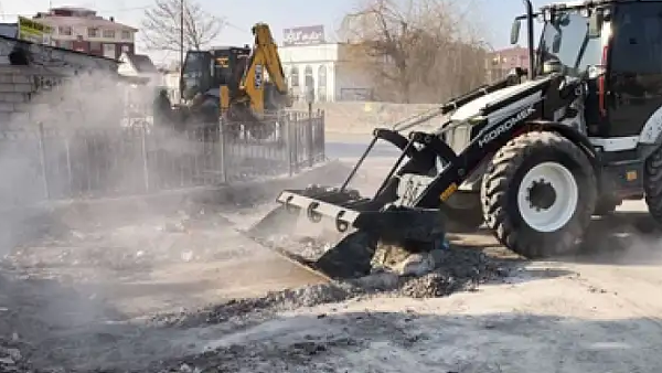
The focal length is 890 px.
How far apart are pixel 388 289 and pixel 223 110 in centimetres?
1514

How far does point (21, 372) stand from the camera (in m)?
6.03

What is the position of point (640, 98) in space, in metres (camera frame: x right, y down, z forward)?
(3.54, -1.01, 9.84)

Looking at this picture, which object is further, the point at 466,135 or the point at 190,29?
the point at 190,29

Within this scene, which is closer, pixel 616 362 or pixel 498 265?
pixel 616 362

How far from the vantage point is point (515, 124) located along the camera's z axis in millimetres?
9457

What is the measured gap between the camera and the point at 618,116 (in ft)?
32.1

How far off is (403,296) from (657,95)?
4.40 metres

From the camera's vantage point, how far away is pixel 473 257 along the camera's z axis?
28.3 feet

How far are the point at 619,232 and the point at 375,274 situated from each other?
155 inches

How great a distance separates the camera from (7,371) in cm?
604

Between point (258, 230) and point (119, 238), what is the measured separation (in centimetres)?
205

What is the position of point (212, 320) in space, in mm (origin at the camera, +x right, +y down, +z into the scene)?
(-911, 1043, 7051)

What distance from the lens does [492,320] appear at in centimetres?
670

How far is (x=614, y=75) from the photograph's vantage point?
9.75 m

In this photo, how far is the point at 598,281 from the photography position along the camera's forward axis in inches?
314

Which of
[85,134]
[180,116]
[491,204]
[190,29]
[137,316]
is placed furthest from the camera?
[190,29]

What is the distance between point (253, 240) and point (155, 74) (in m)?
31.4

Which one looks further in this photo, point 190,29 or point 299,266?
point 190,29

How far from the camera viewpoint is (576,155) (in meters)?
9.10

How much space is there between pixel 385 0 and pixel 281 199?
155ft

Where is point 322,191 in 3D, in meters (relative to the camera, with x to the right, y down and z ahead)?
(-0.09, 0.06, 10.15)

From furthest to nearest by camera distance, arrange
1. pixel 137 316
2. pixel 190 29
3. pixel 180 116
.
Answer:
1. pixel 190 29
2. pixel 180 116
3. pixel 137 316
